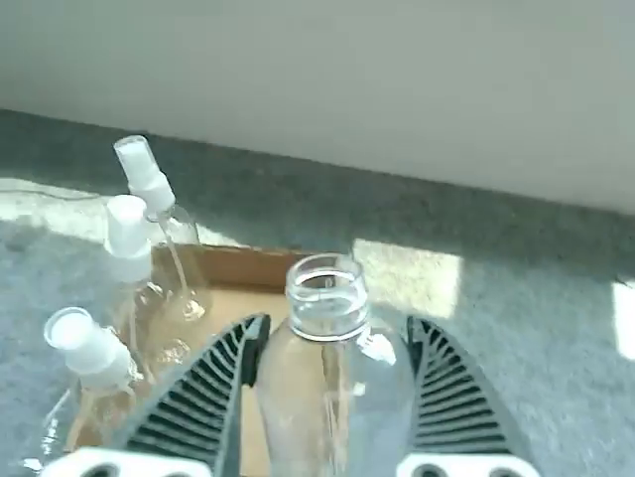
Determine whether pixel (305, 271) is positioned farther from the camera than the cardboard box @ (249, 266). No
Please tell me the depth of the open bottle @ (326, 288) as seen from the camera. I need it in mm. 112 millimetres
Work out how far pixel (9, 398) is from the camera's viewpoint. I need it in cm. 29.5 centimetres
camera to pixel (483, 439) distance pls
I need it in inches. 3.2 inches
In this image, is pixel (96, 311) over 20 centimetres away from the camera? Yes
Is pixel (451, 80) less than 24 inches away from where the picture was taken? Yes
